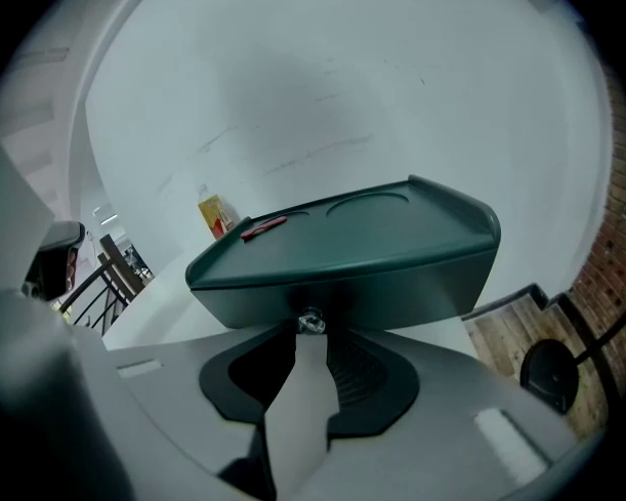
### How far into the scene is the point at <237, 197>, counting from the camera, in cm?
42.0

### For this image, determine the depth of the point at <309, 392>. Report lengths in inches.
3.8

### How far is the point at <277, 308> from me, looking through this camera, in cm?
12.8

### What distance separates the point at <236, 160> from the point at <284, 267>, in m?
0.403

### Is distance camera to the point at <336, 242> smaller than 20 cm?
Yes

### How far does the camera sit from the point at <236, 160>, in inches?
14.1

